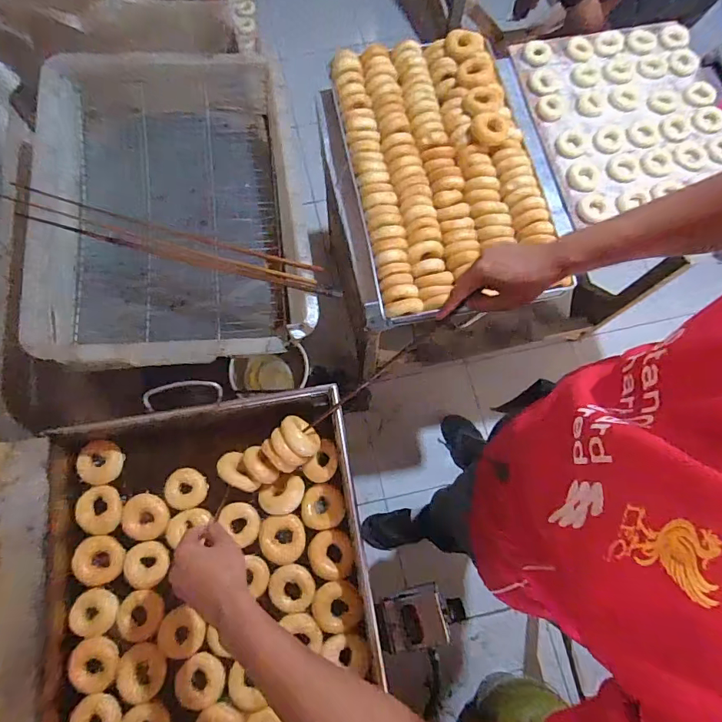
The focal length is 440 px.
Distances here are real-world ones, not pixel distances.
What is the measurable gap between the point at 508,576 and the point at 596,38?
1.220 meters

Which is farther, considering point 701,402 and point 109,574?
point 109,574

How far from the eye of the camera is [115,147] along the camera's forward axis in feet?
2.970

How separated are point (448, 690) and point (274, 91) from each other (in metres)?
1.610

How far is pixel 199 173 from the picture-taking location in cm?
91.7

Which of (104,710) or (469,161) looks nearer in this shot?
(104,710)

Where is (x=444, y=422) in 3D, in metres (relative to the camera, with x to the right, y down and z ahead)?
(0.287, 0.216, 1.564)

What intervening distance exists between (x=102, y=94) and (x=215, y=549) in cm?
91.9

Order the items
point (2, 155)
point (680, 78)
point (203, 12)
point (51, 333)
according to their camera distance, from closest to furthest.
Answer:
point (51, 333), point (2, 155), point (203, 12), point (680, 78)

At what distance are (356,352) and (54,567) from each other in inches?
38.91

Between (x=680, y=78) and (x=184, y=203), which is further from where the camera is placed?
(x=680, y=78)

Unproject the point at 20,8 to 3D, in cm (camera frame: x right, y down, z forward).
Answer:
(-68.7, -71.0, 85.6)

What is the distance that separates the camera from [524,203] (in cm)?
88.7

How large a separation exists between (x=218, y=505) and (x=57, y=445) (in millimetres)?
273

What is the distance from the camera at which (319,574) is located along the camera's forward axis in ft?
2.277

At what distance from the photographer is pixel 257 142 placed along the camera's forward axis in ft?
3.081

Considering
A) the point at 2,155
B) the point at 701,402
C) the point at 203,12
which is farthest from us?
the point at 203,12

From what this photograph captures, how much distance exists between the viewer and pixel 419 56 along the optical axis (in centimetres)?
98.3

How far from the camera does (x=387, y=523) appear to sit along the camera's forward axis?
56.63 inches

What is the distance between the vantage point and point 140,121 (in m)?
0.910

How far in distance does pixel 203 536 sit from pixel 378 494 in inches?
39.00

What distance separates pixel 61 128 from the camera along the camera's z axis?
864 mm

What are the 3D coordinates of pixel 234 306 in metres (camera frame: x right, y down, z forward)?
(-0.249, -0.106, 0.855)
